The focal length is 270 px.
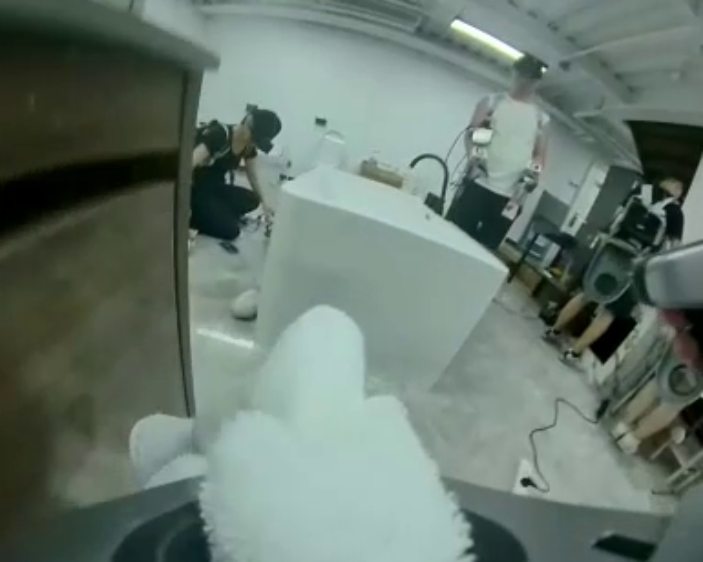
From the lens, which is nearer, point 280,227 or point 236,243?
point 280,227

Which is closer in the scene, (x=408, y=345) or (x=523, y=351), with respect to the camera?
(x=408, y=345)

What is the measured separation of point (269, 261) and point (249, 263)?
2.460ft

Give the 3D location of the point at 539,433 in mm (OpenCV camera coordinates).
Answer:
(936, 691, 1094)

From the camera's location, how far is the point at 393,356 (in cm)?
100.5

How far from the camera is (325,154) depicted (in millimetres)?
4134

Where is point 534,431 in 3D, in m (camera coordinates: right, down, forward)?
(0.899, 0.678, 1.094)

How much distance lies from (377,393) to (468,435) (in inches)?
16.12

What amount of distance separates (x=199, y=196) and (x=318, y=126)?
126.76 inches

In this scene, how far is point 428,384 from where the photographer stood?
1081 millimetres

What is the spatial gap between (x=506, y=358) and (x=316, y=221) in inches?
59.81

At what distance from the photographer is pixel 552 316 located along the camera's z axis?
2.634 metres

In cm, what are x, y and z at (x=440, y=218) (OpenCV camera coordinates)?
(45.4, -32.5, 141.1)

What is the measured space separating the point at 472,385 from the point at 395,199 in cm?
130.4

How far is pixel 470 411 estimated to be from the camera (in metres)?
1.076

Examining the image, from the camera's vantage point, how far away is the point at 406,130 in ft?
13.666

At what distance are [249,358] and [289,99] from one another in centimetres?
441.7

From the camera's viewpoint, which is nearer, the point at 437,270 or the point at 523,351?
the point at 437,270

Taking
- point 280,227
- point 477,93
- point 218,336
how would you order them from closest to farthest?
point 280,227 < point 218,336 < point 477,93

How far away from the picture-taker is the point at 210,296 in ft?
3.769

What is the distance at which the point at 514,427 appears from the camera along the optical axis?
1075 millimetres

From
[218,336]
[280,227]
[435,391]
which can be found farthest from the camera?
[435,391]

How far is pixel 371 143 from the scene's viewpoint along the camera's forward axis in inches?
167.91
